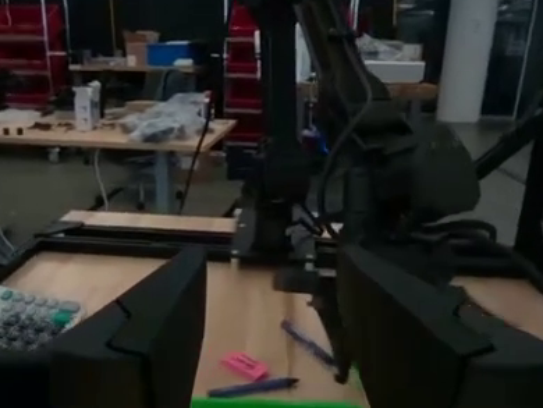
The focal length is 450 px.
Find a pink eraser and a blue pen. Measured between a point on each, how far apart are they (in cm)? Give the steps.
Pink eraser: at (238, 361), depth: about 45.1 cm
Blue pen: at (279, 383), depth: about 41.9 cm
Difference in the image plane: about 3.9 cm
Depth difference = 45.1 - 41.9 = 3.2 cm
Straight-line distance = sqrt(difference in the image plane^2 + depth difference^2) = sqrt(3.9^2 + 3.2^2) = 5.0 cm
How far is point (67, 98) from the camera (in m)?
2.347
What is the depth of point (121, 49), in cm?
441.8
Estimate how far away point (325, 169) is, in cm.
42.9
